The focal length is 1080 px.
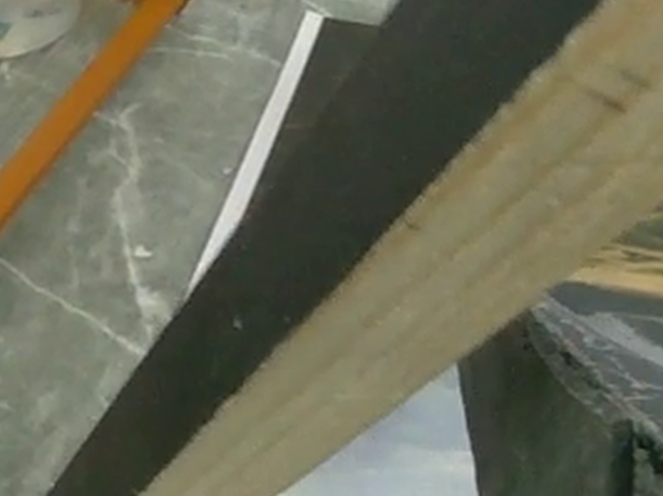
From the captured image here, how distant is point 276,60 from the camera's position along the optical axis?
0.688m

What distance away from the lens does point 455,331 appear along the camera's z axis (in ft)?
0.291

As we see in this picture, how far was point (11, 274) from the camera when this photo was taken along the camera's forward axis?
560 millimetres

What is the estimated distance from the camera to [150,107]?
64.9cm

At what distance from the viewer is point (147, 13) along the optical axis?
0.674 meters

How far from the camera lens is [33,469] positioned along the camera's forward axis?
490 millimetres

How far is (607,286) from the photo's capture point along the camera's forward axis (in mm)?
585

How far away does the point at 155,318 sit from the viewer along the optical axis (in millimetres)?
550
